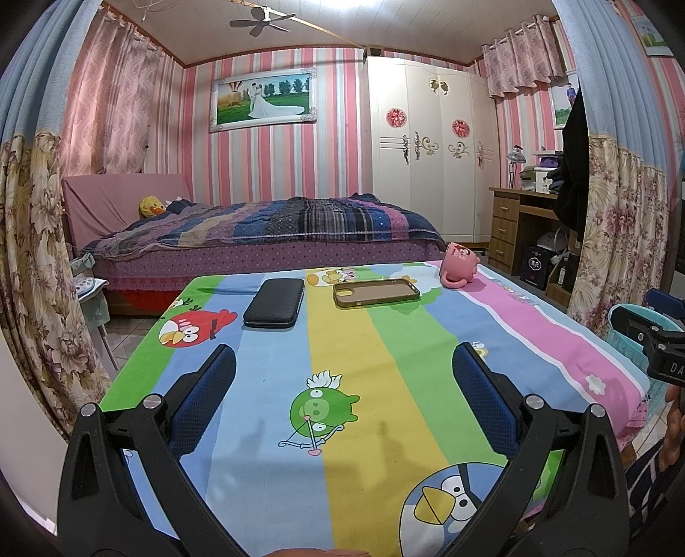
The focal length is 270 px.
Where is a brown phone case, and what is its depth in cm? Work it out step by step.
Pixel: (377, 292)
Opposite edges: (333, 296), (416, 287)
Apparent size = sqrt((416 - 333)^2 + (296 - 287)^2) = 83 px
Physical size: about 15.7 cm
Depth = focal length * physical size / apparent size = 270 * 15.7 / 83 = 51.1 cm
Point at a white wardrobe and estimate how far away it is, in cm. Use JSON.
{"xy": [433, 150], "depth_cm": 246.8}
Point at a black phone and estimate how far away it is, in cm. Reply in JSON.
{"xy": [274, 303], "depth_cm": 42.0}
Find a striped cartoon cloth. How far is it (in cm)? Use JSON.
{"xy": [343, 364], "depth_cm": 29.6}
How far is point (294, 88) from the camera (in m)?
2.630
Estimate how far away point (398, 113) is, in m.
2.325
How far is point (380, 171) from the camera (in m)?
2.491
